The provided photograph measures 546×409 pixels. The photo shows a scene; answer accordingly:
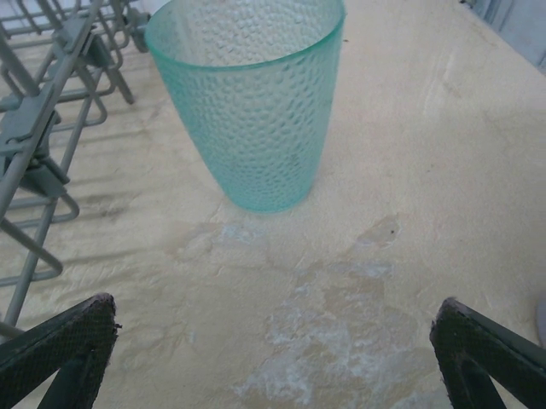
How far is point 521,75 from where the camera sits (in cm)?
25.0

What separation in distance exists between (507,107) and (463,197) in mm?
93

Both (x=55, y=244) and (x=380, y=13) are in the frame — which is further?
(x=380, y=13)

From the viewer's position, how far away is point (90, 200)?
20.8cm

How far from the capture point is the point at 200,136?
0.141m

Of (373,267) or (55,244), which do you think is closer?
(373,267)

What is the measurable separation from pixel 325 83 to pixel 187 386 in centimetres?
13.5

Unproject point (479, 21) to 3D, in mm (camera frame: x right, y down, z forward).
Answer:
(190, -165, 305)

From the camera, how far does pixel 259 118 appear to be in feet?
0.407

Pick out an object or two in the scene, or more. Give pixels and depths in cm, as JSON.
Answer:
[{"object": "teal-green cup", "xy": [256, 102], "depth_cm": 11.7}]

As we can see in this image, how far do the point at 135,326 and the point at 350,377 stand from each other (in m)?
0.099

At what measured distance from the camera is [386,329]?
0.481 ft

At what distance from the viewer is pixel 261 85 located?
0.111 meters

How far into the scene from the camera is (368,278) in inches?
6.38

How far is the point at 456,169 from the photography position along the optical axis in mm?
199

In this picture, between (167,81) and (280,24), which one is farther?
(280,24)

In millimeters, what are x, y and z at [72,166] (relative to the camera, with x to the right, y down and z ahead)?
(-136, -25, 229)

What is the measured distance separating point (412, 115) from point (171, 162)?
168 mm
